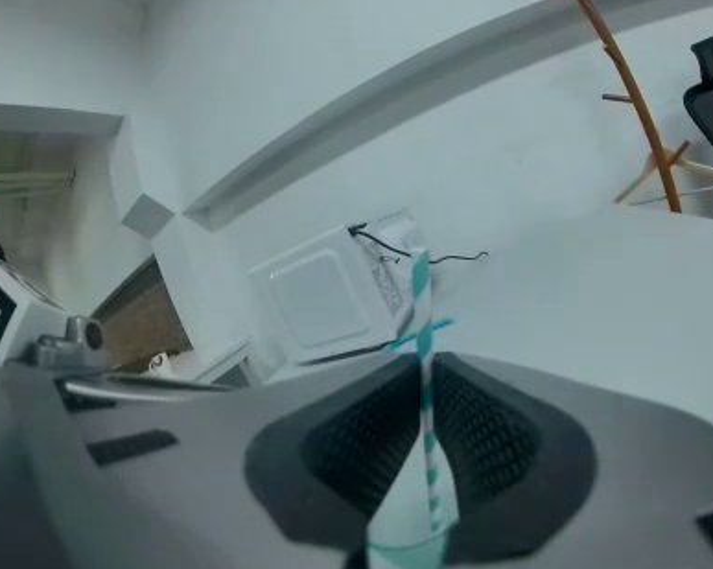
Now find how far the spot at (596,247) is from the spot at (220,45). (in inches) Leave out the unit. 67.8
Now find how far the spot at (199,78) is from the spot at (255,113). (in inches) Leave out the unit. 19.5
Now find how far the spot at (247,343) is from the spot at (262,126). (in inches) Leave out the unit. 37.8
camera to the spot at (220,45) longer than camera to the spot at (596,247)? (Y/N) Y
